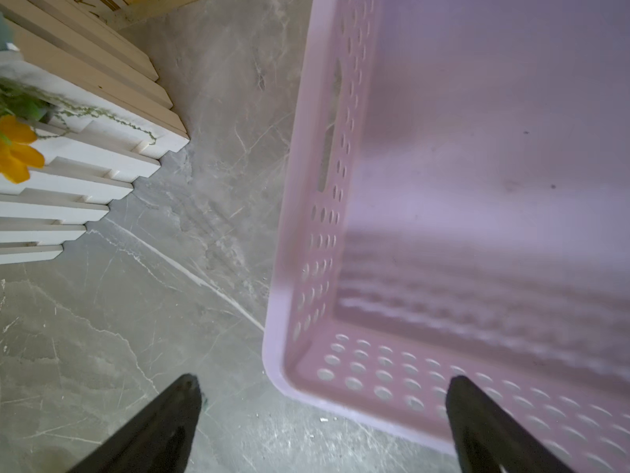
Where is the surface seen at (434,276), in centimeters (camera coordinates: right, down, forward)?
(8.4, 2.6, 18.7)

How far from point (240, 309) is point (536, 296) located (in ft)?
0.708

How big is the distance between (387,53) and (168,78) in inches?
7.71

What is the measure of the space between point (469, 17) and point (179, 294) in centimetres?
30.5

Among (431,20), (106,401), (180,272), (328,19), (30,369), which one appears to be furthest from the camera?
(30,369)

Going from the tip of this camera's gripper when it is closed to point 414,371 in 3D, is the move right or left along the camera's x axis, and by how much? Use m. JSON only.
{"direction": "right", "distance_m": 0.057}

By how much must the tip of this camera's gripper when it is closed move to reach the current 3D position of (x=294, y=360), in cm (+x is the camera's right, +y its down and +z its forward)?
(-1.3, 1.1, 4.6)

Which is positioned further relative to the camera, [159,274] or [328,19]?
[159,274]

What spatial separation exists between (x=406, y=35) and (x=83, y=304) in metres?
0.374

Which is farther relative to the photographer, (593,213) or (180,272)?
(180,272)

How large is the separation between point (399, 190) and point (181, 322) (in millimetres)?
217

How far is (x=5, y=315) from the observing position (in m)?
0.307

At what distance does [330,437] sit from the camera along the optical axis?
0.207 metres

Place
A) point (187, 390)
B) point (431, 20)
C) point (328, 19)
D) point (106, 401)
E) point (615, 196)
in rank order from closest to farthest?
1. point (187, 390)
2. point (328, 19)
3. point (615, 196)
4. point (431, 20)
5. point (106, 401)

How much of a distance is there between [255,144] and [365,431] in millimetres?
229

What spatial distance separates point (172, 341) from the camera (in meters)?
0.246

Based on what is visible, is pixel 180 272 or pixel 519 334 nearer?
pixel 519 334

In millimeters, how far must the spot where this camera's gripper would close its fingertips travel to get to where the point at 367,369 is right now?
64

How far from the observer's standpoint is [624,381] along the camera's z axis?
6.27 inches

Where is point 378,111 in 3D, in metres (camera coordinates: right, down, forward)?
(0.048, -0.087, 0.198)

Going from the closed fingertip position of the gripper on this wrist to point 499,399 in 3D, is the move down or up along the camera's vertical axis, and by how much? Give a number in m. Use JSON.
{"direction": "down", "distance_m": 0.044}

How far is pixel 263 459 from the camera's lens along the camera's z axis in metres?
0.222

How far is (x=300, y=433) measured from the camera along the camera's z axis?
21.3cm

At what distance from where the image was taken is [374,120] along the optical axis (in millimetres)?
199

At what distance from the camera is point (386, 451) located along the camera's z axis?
0.196 meters

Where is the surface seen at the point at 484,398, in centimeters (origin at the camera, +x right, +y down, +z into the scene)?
(5.2, 4.6, 8.0)

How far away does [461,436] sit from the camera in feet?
0.282
